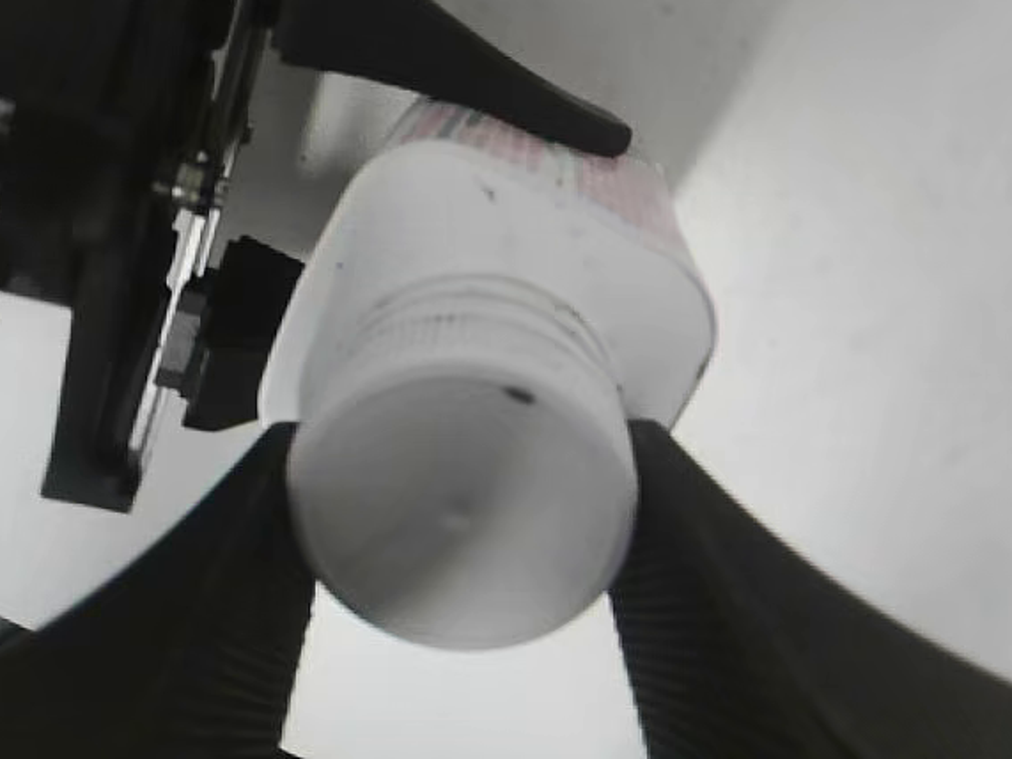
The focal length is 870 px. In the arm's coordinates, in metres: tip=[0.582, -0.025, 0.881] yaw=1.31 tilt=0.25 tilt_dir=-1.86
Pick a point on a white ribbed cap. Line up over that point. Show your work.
White ribbed cap: pixel (461, 504)
Where the gripper would land: (465, 483)
Gap right in the image ≈ 0.004 m
Gap up in the image ≈ 0.015 m, after correcting for the viewing angle (in raw pixels, the point is below the landing spot)
Image right, in the arm's axes = (cos(yaw), sin(yaw)) = (cos(1.31), sin(1.31)) = (0.258, 0.966)
Image up, in the arm's axes = (-sin(yaw), cos(yaw)) = (-0.966, 0.258)
Move = gap right × image right + gap up × image up = 0.004 × (0.258, 0.966) + 0.015 × (-0.966, 0.258) = (-0.013, 0.008) m
Goal = tip + move = (0.582, -0.025) + (-0.013, 0.008) = (0.569, -0.017) m
Length of the move = √((-0.013)² + 0.008²) = 0.015 m
Already lined up (within 0.02 m)? 0.015 < 0.02, so yes
